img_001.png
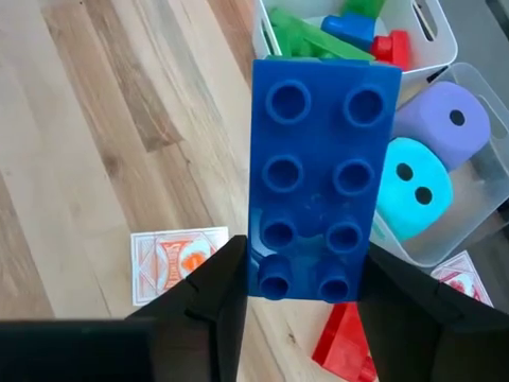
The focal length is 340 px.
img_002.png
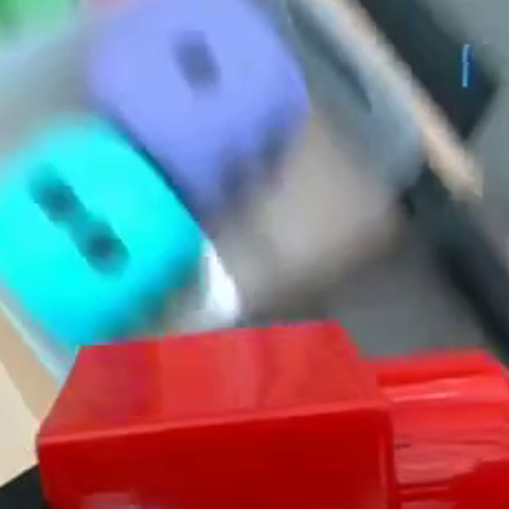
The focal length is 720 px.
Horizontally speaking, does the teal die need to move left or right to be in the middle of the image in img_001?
left
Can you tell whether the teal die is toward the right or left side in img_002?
left
